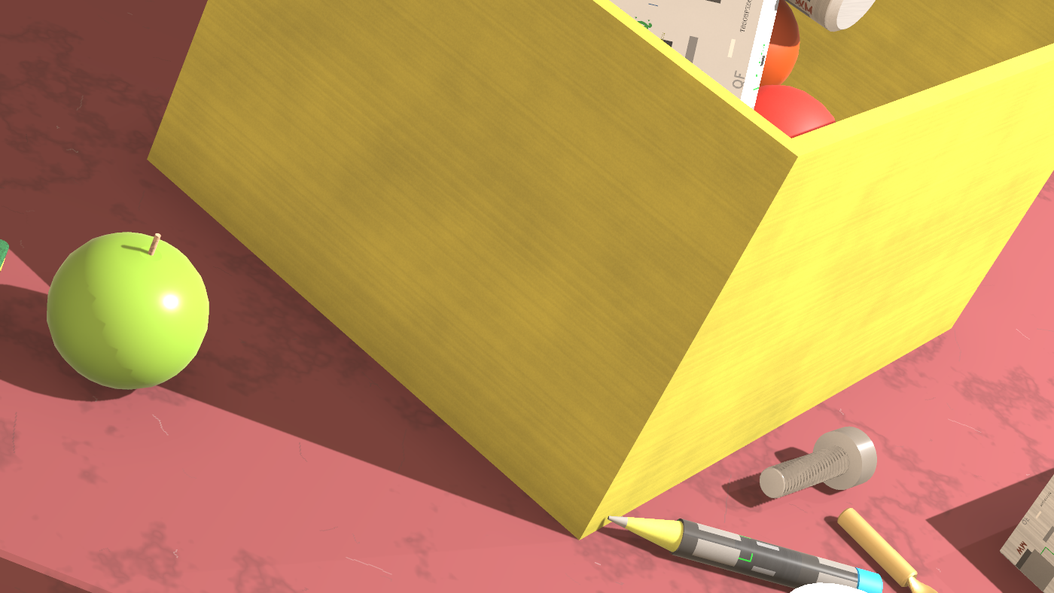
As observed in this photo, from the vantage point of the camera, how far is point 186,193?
110.8 cm

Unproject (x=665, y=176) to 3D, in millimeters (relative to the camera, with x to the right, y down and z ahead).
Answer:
(59, -51, 940)

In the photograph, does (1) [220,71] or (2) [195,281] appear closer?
(2) [195,281]

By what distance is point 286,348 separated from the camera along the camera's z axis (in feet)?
3.408

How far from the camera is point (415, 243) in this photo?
1029 mm

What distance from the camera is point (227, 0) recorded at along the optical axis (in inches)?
41.79

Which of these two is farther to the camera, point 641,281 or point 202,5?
point 202,5

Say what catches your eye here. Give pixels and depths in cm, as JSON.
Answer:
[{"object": "bolt", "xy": [827, 464], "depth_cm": 110.8}]

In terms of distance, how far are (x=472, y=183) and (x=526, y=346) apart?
0.078m

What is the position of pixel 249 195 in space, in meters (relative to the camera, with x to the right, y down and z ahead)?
(-0.135, -0.049, 1.083)

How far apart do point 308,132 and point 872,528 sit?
33.9cm

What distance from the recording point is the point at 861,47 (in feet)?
4.290

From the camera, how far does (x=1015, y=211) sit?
1.260 metres

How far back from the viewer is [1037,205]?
59.94 inches

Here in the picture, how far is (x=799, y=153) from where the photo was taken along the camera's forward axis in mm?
904

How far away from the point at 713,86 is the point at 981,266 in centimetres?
41.3

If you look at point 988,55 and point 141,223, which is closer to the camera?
point 141,223

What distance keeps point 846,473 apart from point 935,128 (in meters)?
0.196
